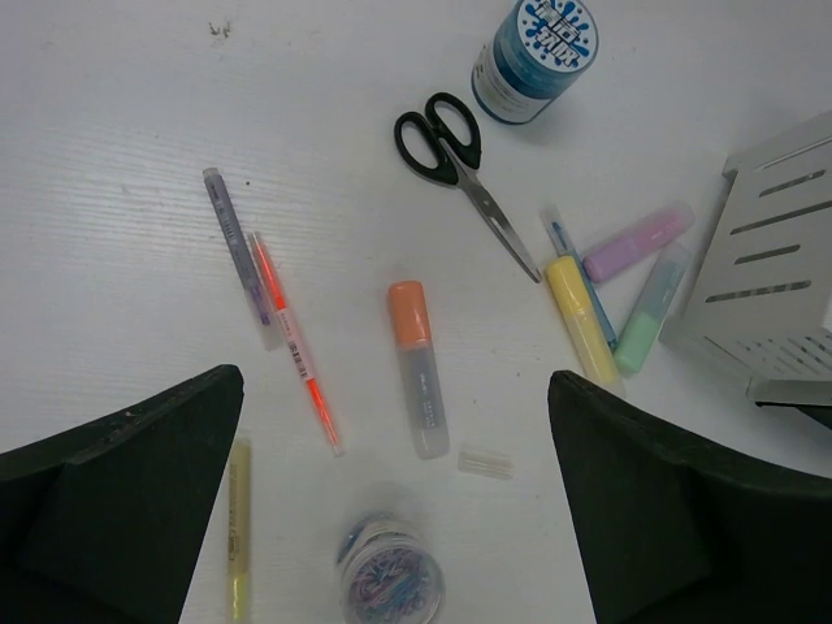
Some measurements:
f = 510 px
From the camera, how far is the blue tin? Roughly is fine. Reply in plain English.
The camera is separated from the blue tin by 325 millimeters.
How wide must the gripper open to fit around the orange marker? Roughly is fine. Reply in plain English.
Side to side, the width of the orange marker is about 25 millimeters.
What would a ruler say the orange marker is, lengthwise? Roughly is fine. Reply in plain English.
The length of the orange marker is about 122 millimeters.
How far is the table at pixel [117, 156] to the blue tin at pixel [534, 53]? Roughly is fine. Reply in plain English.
The real-world distance between the table and the blue tin is approximately 273 millimeters.
